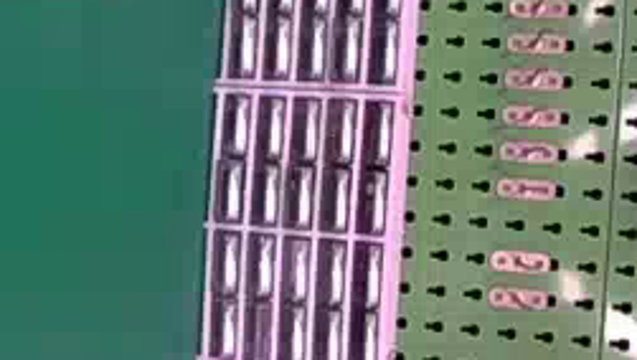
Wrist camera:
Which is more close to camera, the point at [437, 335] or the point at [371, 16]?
the point at [371, 16]
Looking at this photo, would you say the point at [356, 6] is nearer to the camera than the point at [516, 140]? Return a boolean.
true
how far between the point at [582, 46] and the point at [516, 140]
0.154 m
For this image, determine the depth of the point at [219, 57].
0.672 m
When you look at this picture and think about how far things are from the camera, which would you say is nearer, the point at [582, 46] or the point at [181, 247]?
the point at [181, 247]
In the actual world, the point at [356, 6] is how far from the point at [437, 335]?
0.446 m
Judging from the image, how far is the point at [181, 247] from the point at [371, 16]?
0.334 m
